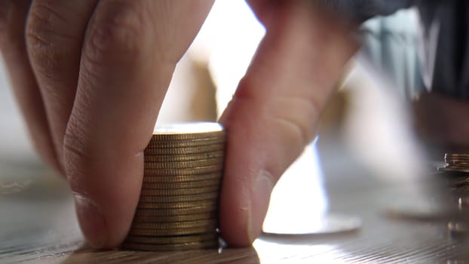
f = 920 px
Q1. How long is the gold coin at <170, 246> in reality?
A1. 2.3 centimetres

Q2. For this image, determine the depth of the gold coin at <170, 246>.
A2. 21.6 centimetres

